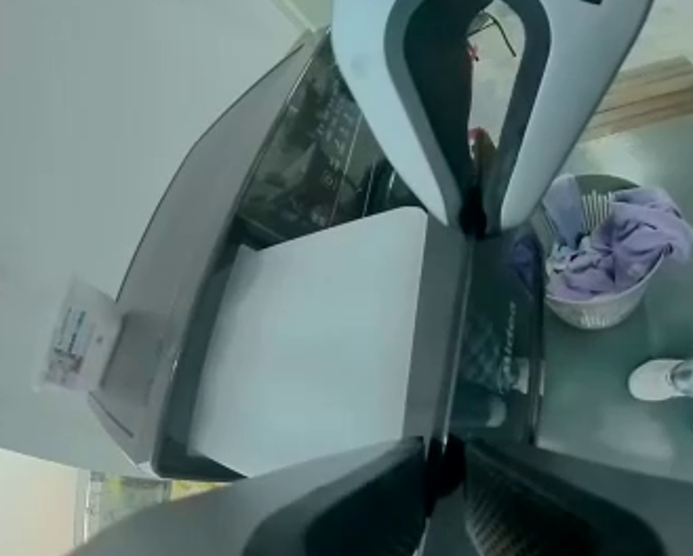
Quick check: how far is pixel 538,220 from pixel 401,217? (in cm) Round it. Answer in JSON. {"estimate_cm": 73}
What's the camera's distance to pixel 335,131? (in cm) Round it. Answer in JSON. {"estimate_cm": 38}
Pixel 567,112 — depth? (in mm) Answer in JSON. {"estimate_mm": 73}
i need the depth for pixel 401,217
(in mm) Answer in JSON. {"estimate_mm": 179}
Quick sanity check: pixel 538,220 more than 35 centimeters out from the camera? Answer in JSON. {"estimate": true}
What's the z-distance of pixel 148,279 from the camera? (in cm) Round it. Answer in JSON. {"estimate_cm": 44}
